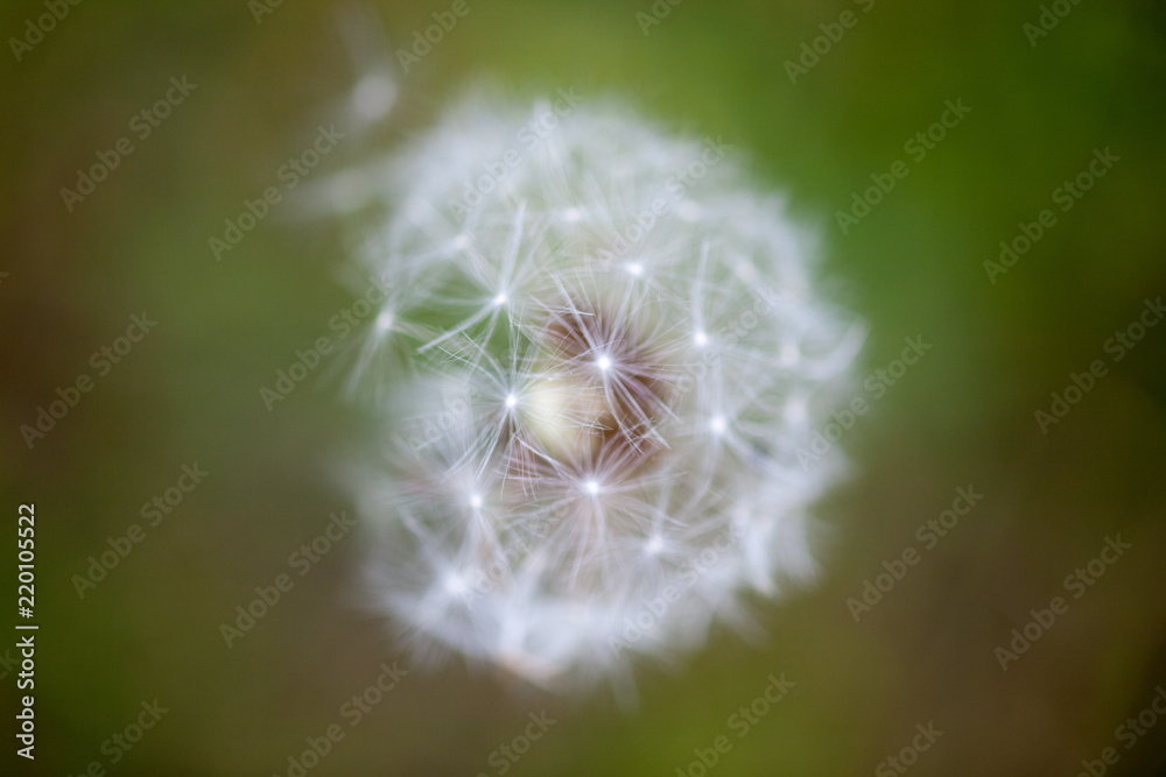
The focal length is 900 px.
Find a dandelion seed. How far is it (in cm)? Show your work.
Pixel: (585, 394)
Edge pixels: (581, 105), (595, 678)
Size in the image = sqrt((595 - 581)^2 + (678 - 105)^2) = 573 px
True size ≈ 4.3 cm
Distance = focal length * true size / size in the image = 900 * 4.3 / 573 = 6.8 cm
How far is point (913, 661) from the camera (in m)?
0.071
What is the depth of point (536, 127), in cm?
6.8
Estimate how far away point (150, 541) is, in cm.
6.6
